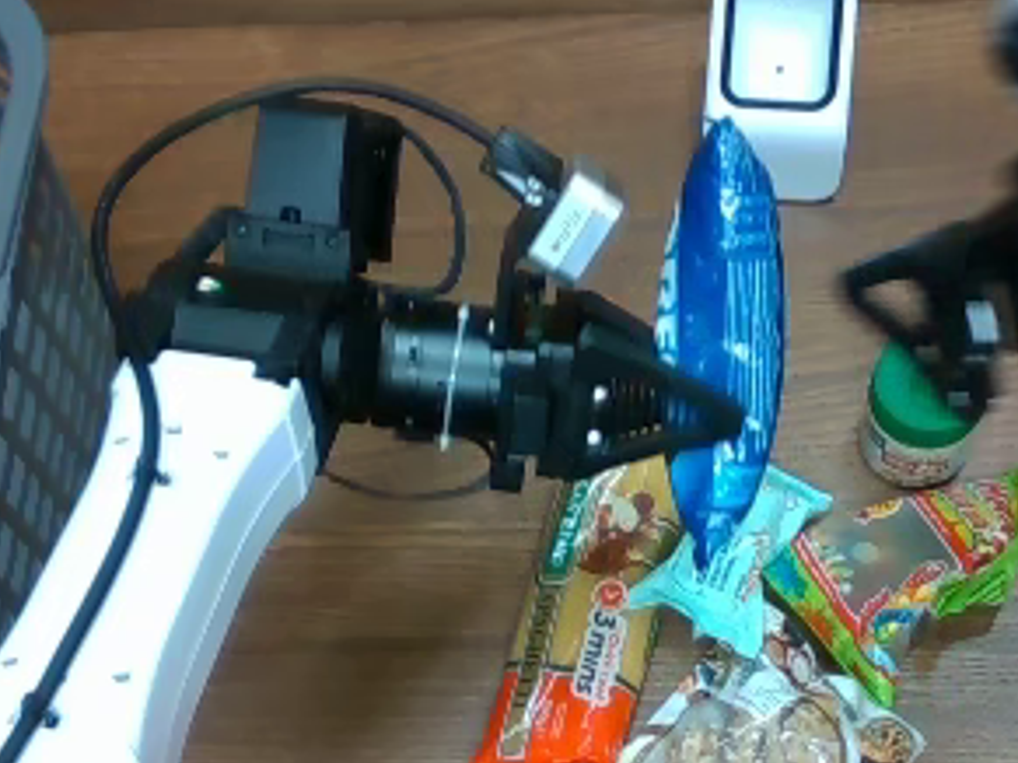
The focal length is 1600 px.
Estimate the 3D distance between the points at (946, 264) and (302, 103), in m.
0.267
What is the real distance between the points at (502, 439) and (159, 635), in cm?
19.2
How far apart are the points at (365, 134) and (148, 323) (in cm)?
13.3
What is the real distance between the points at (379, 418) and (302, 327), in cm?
10.2
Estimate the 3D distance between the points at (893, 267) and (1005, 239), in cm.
4.3
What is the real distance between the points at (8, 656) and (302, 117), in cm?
25.5
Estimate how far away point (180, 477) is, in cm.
51.8
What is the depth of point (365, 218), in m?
0.648
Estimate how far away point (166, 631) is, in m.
0.486
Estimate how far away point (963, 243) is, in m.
0.518
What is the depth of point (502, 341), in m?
0.622
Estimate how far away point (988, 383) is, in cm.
55.0
